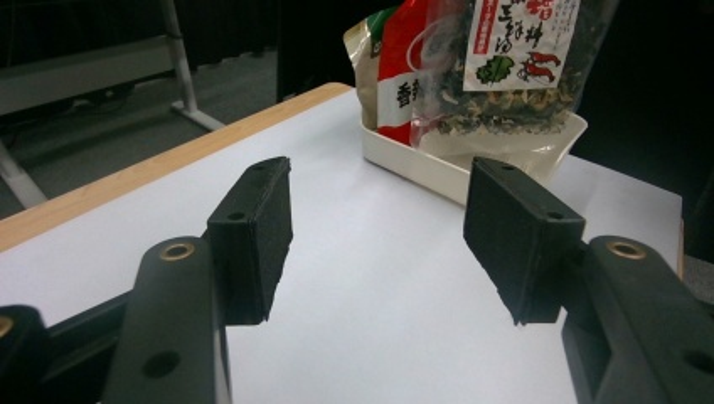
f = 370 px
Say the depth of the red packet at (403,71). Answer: 39.3 cm
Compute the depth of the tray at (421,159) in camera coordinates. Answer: 41.3 cm
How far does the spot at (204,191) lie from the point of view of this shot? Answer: 40.5 cm
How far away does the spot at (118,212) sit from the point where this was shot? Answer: 37.1 cm
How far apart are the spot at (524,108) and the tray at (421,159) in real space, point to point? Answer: 12.2 cm
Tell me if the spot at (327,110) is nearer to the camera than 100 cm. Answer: Yes
